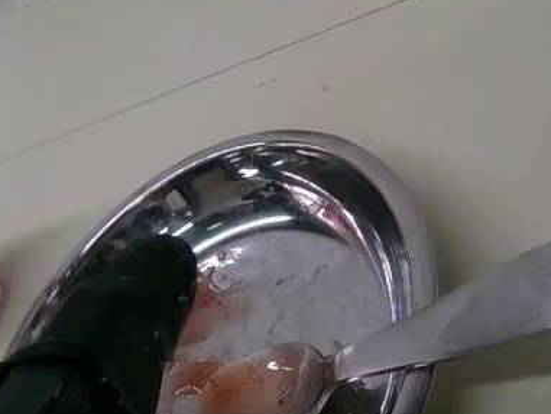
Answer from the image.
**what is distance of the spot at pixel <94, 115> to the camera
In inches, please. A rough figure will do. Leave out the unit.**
14

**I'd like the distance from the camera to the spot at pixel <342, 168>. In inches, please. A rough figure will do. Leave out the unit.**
7

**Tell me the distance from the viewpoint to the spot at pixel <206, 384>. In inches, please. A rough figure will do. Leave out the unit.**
7

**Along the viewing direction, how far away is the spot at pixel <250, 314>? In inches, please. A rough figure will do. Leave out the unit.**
7

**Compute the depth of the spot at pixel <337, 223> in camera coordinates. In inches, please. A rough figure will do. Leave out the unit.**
7

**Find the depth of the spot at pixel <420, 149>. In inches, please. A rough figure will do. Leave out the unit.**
8

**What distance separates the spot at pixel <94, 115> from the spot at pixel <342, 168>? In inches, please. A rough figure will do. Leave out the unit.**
9

